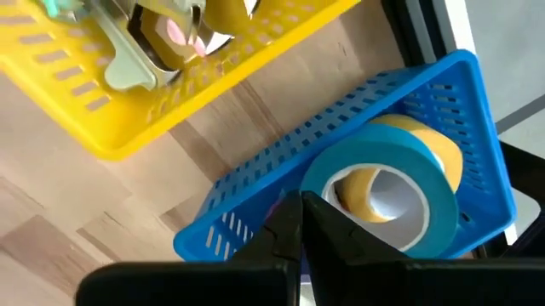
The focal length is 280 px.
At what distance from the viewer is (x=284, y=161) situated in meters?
0.12

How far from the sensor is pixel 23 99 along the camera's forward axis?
0.14 meters

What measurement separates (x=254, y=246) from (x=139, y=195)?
135mm

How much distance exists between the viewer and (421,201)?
12.0 centimetres

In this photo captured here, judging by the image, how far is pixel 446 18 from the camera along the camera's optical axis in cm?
14.1

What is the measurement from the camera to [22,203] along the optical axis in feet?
0.52

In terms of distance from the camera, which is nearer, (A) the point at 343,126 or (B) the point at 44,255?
(A) the point at 343,126

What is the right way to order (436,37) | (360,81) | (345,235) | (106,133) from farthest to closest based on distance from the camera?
1. (360,81)
2. (436,37)
3. (106,133)
4. (345,235)

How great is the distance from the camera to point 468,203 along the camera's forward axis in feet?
0.54

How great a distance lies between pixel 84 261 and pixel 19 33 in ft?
0.50

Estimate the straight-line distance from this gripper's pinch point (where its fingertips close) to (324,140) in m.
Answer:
0.03

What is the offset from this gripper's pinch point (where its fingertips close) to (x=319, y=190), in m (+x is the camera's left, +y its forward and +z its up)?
(-0.008, 0.011, 0.002)

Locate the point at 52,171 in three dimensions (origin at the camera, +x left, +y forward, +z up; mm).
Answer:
(128, 154, -10)

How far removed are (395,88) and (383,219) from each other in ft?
0.20

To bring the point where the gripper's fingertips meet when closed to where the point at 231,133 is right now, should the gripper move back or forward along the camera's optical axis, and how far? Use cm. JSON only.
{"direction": "forward", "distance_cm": 5.5}

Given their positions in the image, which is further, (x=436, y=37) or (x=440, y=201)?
(x=436, y=37)

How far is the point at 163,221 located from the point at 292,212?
13.0cm

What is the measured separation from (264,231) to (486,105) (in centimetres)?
11.5

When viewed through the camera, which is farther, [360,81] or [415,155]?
[360,81]

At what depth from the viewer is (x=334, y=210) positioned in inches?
3.32

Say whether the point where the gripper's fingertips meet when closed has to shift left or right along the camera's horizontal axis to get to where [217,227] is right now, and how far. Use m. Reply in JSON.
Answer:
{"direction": "left", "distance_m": 0.044}

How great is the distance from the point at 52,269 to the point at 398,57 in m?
0.26

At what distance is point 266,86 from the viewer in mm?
157

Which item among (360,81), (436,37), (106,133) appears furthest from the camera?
(360,81)

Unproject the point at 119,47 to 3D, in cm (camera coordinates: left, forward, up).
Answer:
(6.7, 11.6, 4.5)

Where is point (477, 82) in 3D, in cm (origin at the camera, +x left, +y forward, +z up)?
(-8.4, 11.4, 3.0)

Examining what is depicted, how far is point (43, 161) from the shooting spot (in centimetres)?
15.1
